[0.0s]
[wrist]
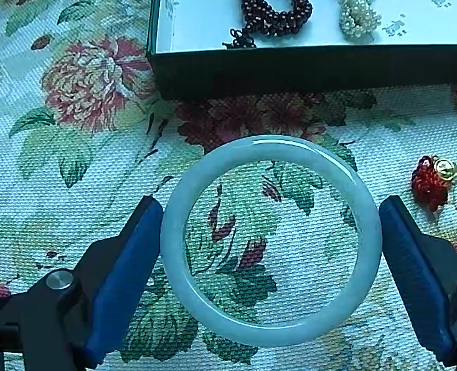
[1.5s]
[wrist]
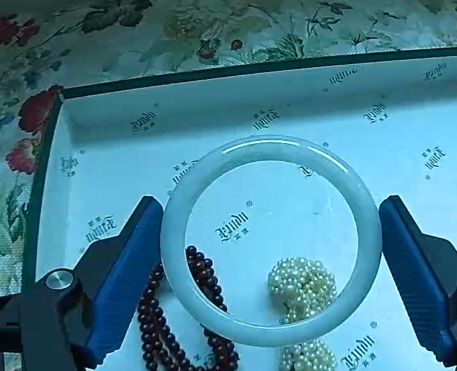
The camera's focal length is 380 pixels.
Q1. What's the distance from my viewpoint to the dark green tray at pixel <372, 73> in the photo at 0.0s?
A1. about 18.2 centimeters

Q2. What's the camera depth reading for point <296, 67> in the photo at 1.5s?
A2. about 21.9 centimeters

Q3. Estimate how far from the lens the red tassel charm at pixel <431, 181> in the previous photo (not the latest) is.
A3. about 15.7 centimeters

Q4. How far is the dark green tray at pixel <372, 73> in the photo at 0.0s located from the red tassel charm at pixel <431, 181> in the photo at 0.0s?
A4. about 6.6 centimeters

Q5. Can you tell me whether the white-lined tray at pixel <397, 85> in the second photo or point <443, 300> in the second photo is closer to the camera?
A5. point <443, 300> in the second photo

